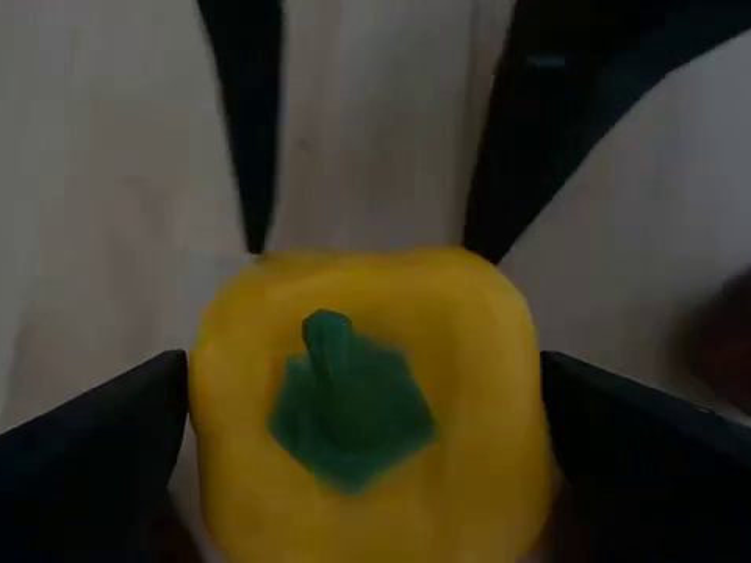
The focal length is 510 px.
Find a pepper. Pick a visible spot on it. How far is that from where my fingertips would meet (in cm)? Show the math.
Where the fingertips would meet: pixel (367, 371), depth ≈ 10.9 cm
Pepper: pixel (371, 424), depth ≈ 9.1 cm
Forward = object depth - fingertip depth = 9.1 - 10.9 = -1.8 cm
Right of the fingertips ≈ -0.1 cm
Down from the fingertips ≈ 0.6 cm
Straight-line distance = sqrt(forward^2 + right^2 + down^2) = sqrt((-1.8)^2 + (-0.1)^2 + 0.6^2) = 1.9 cm
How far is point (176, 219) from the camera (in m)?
0.172
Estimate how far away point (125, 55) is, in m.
0.180
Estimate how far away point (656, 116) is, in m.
0.168
